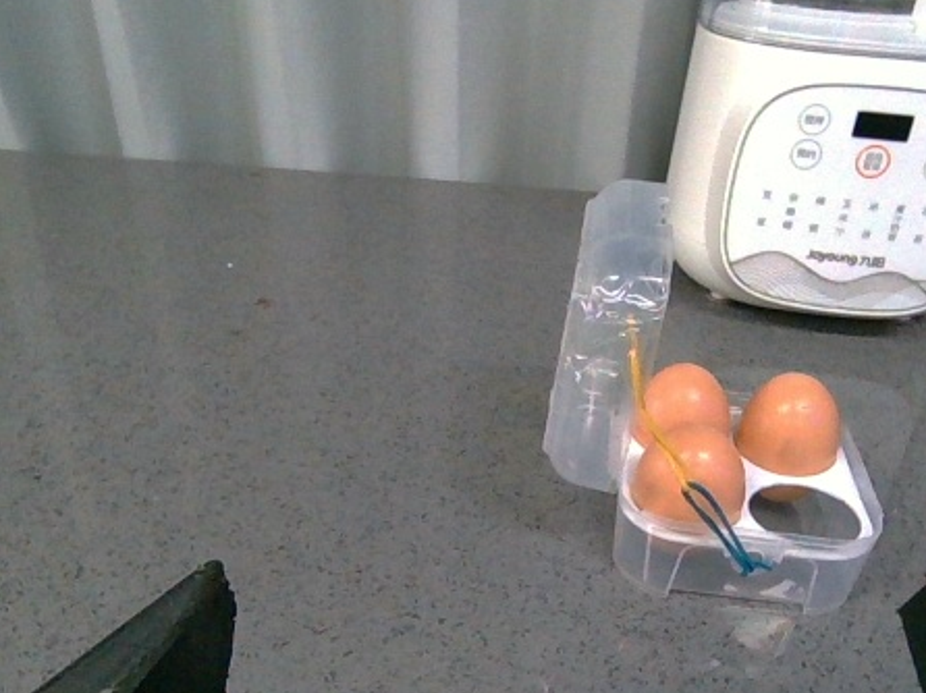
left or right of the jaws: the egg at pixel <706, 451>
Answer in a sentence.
Horizontally, the egg at pixel <706, 451> is offset from the gripper to the right.
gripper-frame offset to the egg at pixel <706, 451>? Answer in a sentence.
Move 7.0 cm to the right, 9.4 cm down and 18.4 cm forward.
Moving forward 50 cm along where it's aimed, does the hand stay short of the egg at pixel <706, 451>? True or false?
False.
